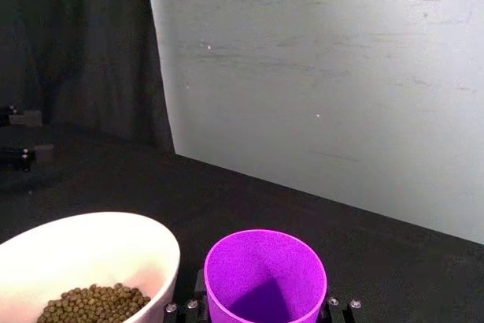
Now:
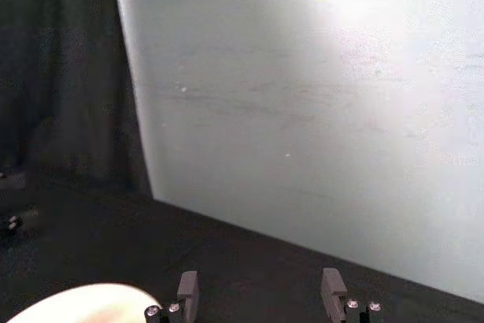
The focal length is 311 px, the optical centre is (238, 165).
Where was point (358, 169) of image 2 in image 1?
[395, 129]
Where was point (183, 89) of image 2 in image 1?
[208, 47]
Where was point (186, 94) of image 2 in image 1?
[210, 53]
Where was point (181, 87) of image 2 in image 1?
[206, 45]
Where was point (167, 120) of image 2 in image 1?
[191, 80]
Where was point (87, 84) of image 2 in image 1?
[111, 41]
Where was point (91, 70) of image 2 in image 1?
[115, 26]
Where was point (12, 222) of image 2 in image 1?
[26, 153]
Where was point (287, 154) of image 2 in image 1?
[317, 114]
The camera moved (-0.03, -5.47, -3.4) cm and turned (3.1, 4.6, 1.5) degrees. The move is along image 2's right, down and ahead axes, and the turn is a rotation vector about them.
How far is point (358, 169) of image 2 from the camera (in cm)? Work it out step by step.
Match in image 1: (395, 129)
Lens distortion: small
Corrected for the turn = (395, 129) rotated by (-3.1, -4.6, -1.5) degrees = (363, 143)
Shift in y = 143 − 169 = -26 px
Pixels from centre = 143 − 165 = -22 px
Depth = (focal length × move down − pixels from centre × move ahead) / shift = (311 × (-5.47) − (-22) × (-3.4)) / (-26) = (-1701.17 − 74.8) / (-26) = -1775.97 / (-26) = 68.3 cm
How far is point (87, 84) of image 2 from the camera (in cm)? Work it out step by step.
Match in image 1: (111, 41)
Lens distortion: small
Corrected for the turn = (111, 41) rotated by (-3.1, -4.6, -1.5) degrees = (81, 60)
Shift in y = 60 − 84 = -24 px
Pixels from centre = 60 − 165 = -105 px
Depth = (focal length × move down − pixels from centre × move ahead) / shift = (311 × (-5.47) − (-105) × (-3.4)) / (-24) = (-1701.17 − 357) / (-24) = -2058.17 / (-24) = 85.8 cm
